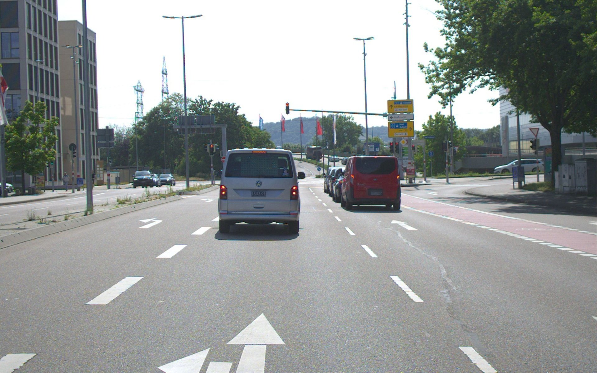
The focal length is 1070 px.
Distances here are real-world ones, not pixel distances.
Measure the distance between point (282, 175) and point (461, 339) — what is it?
46.6ft

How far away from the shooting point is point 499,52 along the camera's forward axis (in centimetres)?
4430

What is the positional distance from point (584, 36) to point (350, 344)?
33352 mm

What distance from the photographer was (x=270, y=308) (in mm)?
11442

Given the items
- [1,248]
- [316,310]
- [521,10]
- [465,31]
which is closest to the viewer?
[316,310]

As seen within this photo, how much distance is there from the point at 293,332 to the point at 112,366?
7.22 ft

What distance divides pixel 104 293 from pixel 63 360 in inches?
173

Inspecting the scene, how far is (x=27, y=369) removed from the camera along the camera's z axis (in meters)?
7.85

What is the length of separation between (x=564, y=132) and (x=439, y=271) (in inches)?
1686

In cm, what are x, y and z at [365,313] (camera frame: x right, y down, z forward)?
(72, 135, 1101)

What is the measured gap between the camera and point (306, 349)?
8.90 meters

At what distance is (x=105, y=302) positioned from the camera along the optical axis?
38.7 ft

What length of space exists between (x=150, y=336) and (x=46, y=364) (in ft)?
5.01

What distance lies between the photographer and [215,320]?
1067 centimetres

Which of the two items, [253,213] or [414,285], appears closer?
[414,285]

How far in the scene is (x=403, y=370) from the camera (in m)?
8.01

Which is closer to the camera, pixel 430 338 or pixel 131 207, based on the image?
pixel 430 338

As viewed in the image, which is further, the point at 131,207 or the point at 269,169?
the point at 131,207

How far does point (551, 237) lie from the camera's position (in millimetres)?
22964

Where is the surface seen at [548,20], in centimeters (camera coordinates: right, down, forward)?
(991, -634, 4188)

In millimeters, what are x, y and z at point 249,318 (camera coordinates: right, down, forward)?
(-473, 1353, 10681)

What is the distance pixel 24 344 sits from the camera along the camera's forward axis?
353 inches

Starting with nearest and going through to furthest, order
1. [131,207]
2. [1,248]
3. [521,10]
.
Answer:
[1,248] → [131,207] → [521,10]
